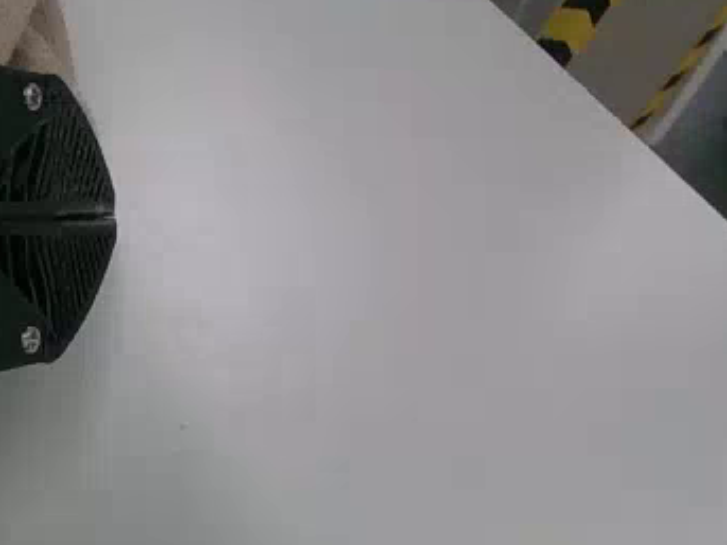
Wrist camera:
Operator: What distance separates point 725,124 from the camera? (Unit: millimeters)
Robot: 4139 millimeters
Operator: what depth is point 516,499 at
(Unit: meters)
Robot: 0.252 meters
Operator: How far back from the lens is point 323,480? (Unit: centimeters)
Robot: 22.4 centimeters
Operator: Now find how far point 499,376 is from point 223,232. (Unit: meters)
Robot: 0.107 meters
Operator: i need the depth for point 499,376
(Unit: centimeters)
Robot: 29.2 centimeters
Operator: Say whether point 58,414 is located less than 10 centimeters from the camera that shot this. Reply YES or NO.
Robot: NO
